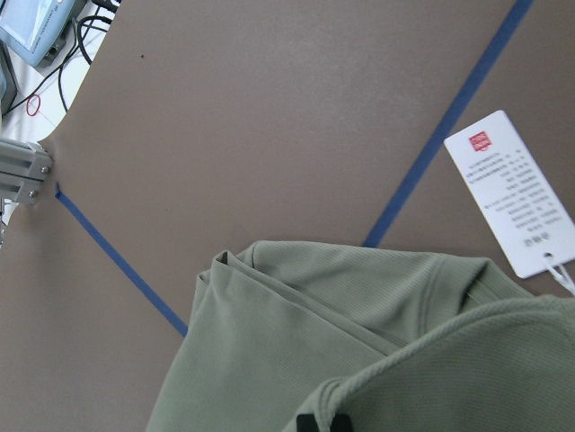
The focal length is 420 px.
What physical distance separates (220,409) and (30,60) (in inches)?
26.92

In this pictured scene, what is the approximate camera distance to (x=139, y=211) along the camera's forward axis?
1.362ft

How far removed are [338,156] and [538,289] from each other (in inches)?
6.21

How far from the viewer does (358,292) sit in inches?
11.48

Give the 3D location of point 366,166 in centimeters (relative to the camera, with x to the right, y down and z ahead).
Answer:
(5.7, -3.5, 30.3)

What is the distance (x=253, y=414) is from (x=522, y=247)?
225 mm

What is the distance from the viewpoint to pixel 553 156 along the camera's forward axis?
0.248 m

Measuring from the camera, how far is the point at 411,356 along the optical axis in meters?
0.204

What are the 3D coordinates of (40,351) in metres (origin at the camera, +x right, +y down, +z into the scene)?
(-0.276, 0.152, 0.461)

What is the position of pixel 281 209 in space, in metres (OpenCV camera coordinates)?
(-0.006, -0.004, 0.335)

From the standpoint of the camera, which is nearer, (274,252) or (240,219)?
(274,252)

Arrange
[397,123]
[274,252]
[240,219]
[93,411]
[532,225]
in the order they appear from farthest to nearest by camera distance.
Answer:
[93,411]
[240,219]
[274,252]
[397,123]
[532,225]

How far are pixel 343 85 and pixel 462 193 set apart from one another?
0.123m

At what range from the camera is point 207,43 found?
403mm

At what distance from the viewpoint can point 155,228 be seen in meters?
0.401

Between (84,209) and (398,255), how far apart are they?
0.349 meters

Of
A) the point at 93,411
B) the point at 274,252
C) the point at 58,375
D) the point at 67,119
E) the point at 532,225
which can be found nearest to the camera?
the point at 532,225

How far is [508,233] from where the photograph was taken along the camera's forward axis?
0.833 feet

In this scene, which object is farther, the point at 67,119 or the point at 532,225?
the point at 67,119

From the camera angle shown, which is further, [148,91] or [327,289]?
[148,91]

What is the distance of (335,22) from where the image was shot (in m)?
0.336

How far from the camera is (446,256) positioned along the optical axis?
0.268 m

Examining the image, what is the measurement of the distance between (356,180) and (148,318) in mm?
233
